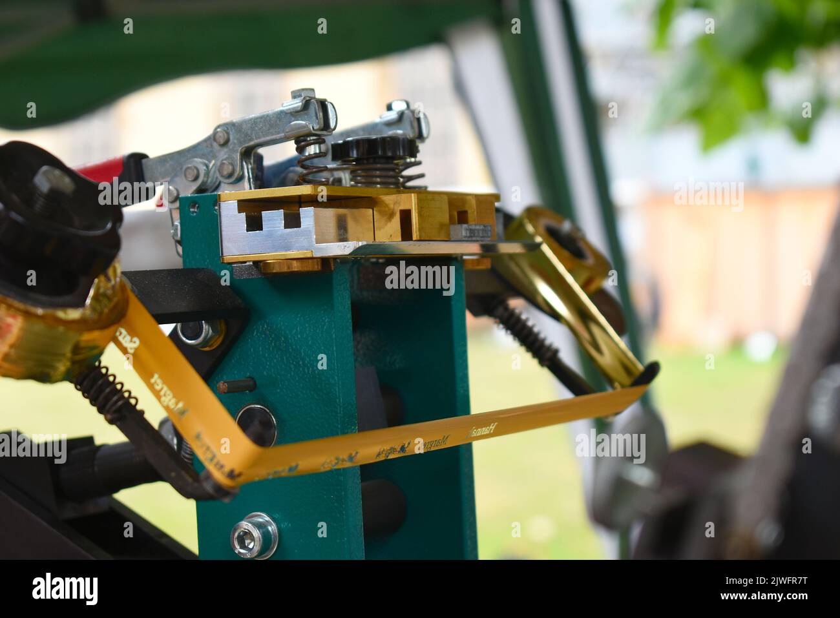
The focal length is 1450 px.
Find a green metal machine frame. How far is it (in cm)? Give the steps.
Position in the image: (324, 404)
Endpoints: (213, 195), (408, 558)
Apparent size = sqrt((408 - 213)^2 + (558 - 195)^2) = 412 px
Physical size: about 12.7 cm
Depth = focal length * physical size / apparent size = 1450 * 12.7 / 412 = 44.7 cm
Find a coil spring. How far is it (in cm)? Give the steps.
Position in the image: (383, 173)
Endpoints: (336, 166), (425, 175)
Apparent size = sqrt((425 - 336)^2 + (175 - 166)^2) = 89 px
Physical size: about 2.8 cm
Depth = focal length * physical size / apparent size = 1450 * 2.8 / 89 = 45.6 cm
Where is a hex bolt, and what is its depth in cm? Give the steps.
Position in the image: (51, 192)
Endpoints: (49, 217), (53, 167)
Apparent size = sqrt((53 - 49)^2 + (217 - 167)^2) = 50 px
Physical size: about 1.3 cm
Depth = focal length * physical size / apparent size = 1450 * 1.3 / 50 = 37.7 cm
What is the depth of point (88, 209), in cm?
38.2
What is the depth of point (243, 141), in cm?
44.2
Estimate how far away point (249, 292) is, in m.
0.444
